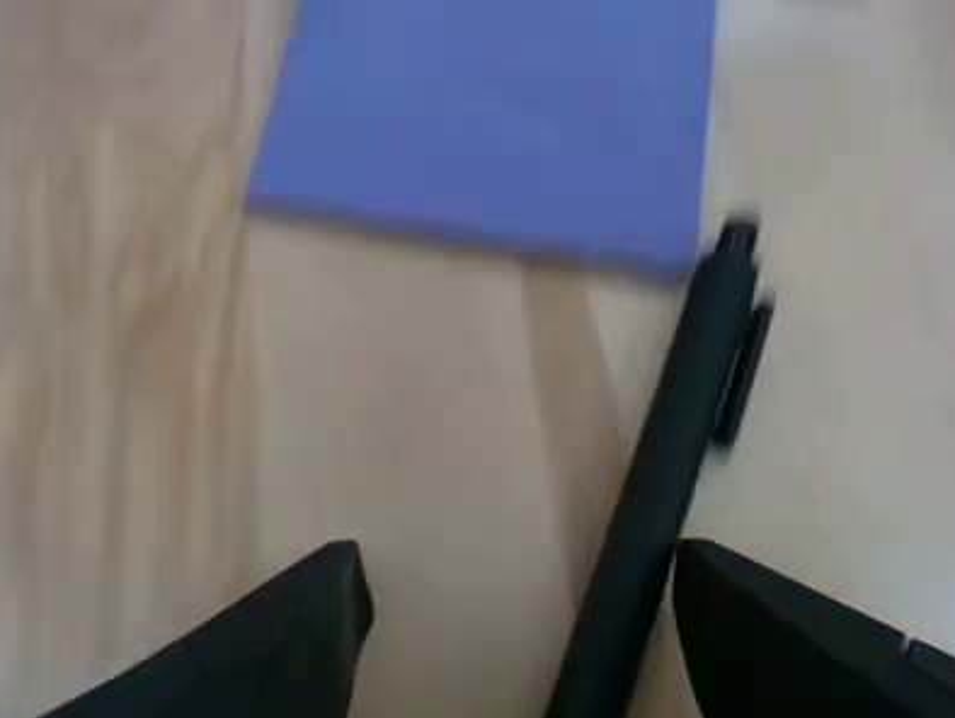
Prompt: If you cut the photo in half but wanted to keep the black pen at column 650, row 513, which half would you throw away, left or right?
Response: left

Prompt: If the robot turns its camera a little to the left, does the black pen at column 650, row 513 move toward the middle of the view?
Response: no

